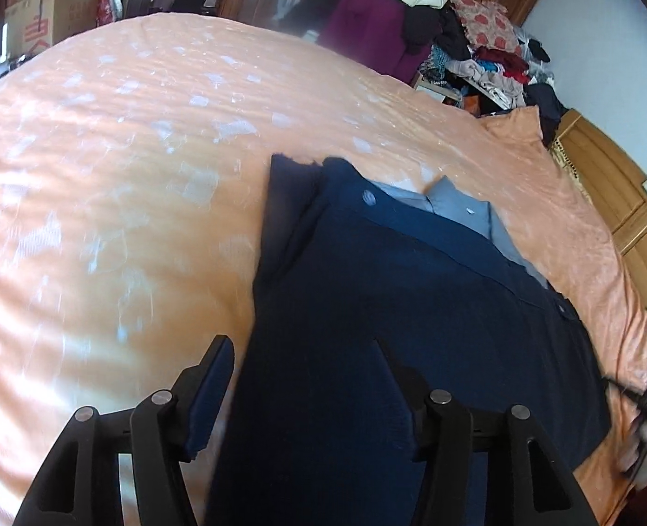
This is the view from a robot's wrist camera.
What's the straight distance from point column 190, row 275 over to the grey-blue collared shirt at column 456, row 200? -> 31.6cm
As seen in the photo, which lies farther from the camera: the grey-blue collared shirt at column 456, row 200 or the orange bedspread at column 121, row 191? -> the grey-blue collared shirt
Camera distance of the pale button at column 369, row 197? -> 24.1cm
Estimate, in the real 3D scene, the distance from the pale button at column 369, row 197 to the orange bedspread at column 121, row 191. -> 19.8cm
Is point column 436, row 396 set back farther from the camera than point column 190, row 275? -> no
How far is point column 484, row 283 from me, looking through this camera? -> 24.4cm
